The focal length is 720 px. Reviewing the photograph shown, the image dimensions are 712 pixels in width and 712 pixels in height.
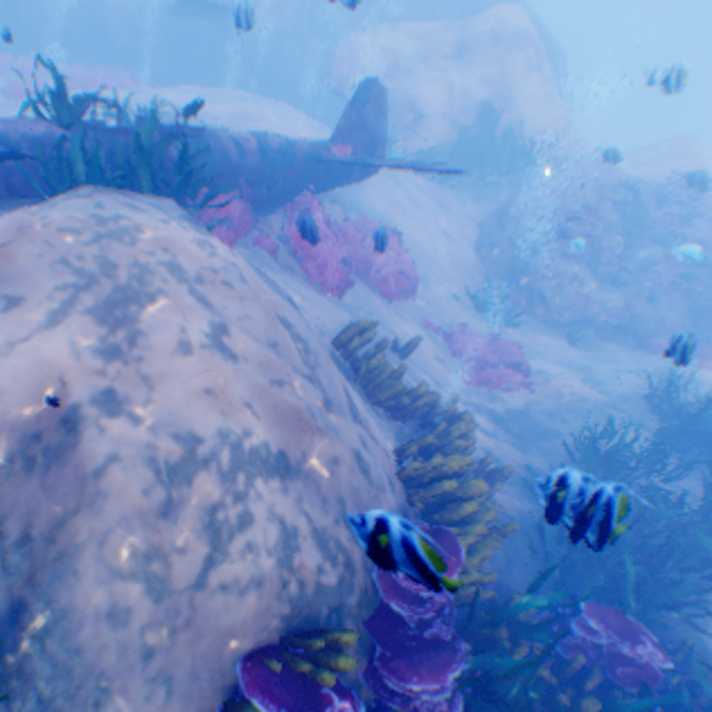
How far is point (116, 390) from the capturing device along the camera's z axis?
18.1ft

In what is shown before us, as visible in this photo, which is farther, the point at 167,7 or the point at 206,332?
the point at 167,7

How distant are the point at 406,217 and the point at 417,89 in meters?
6.75

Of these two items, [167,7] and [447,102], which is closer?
[447,102]

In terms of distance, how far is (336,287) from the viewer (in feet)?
40.1

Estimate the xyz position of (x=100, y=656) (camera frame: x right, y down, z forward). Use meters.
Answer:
(-1.89, 2.22, 4.88)

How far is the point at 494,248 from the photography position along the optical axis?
20.7m

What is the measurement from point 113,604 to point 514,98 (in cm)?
2417

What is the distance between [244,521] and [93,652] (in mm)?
1525

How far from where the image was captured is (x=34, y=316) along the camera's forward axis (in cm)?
559

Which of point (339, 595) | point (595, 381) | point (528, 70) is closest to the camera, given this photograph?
point (339, 595)

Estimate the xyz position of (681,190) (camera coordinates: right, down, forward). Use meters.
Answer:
(9.38, -4.55, 23.28)

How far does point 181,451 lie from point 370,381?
4.63 metres

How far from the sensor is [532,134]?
25262 mm

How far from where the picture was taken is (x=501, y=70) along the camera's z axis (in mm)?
25996

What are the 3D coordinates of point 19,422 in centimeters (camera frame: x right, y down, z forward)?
(-255, 51, 522)

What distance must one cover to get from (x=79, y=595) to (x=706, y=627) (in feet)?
29.8

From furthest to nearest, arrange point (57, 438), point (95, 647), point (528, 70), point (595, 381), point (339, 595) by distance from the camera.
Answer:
1. point (528, 70)
2. point (595, 381)
3. point (339, 595)
4. point (57, 438)
5. point (95, 647)

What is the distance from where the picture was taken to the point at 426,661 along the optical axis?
6.19 m

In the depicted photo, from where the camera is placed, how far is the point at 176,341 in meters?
6.05

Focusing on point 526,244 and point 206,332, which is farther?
point 526,244

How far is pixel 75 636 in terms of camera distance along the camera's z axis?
4.83 m

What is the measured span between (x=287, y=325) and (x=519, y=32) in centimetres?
2219
